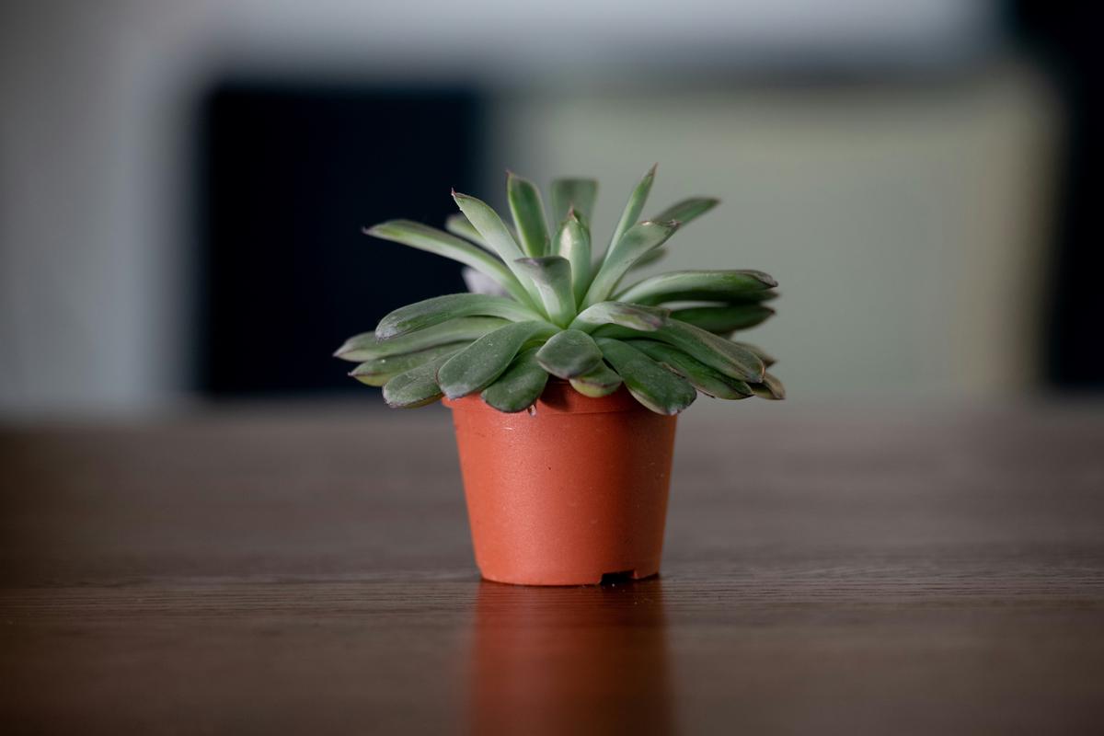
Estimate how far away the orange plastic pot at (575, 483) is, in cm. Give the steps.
Edges: (459, 466), (673, 466)
Real size ~ 4.8 cm
Size in the image = 673 - 459 = 214 px
Focal length ~ 2470 px
Depth = focal length * real size / size in the image = 2470 * 4.8 / 214 = 55.4 cm
